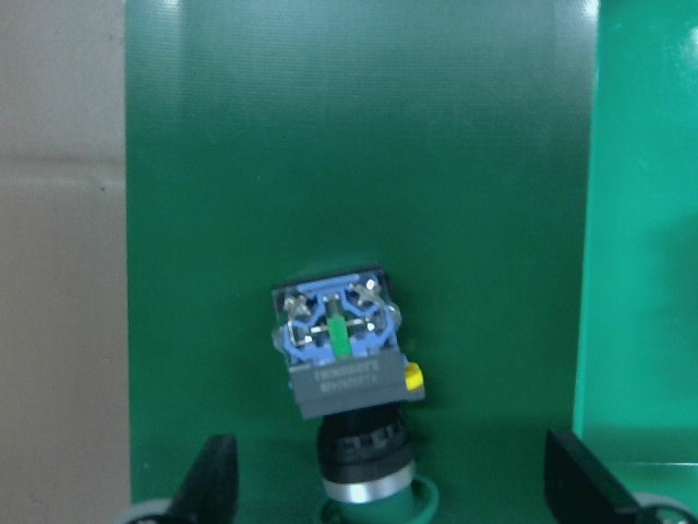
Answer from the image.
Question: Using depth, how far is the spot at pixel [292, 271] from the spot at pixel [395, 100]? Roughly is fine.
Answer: Looks like 6 cm.

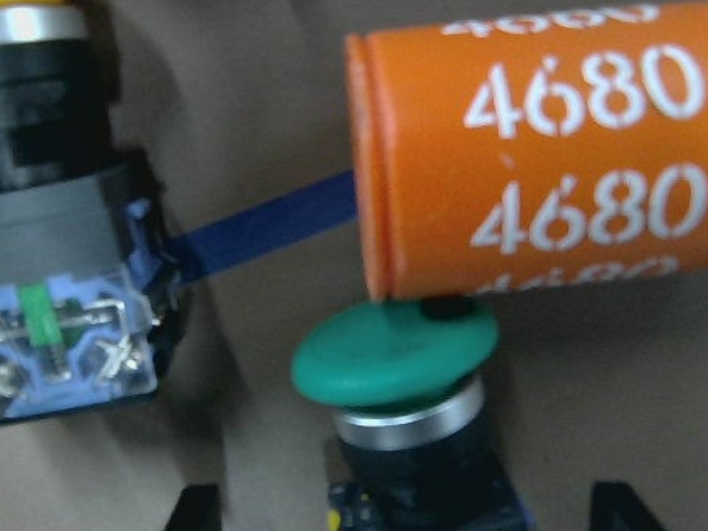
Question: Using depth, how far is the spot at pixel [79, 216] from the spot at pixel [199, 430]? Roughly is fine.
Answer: Looks like 6 cm.

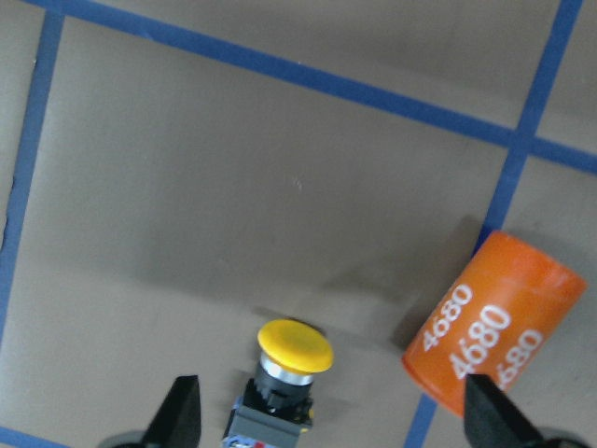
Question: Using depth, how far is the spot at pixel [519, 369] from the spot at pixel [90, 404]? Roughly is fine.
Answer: Looks like 22 cm.

